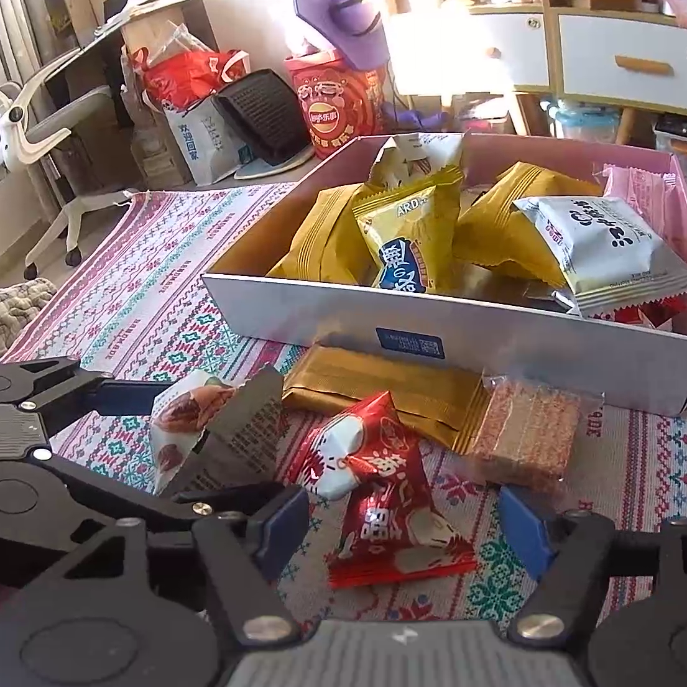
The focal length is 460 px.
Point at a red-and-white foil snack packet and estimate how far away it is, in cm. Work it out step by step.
Pixel: (363, 456)
Endpoints: (341, 412), (407, 580)
Size in the image = sqrt((407 - 341)**2 + (580 - 412)**2) = 180 px
Actual size ~ 6.4 cm
Depth = focal length * actual size / size in the image = 460 * 6.4 / 180 = 16.4 cm
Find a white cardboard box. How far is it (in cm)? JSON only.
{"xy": [643, 368], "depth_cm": 16.3}
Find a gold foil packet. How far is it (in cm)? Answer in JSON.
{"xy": [408, 225], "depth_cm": 20.7}
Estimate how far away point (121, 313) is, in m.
0.316
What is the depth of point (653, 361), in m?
0.158
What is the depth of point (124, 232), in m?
0.430
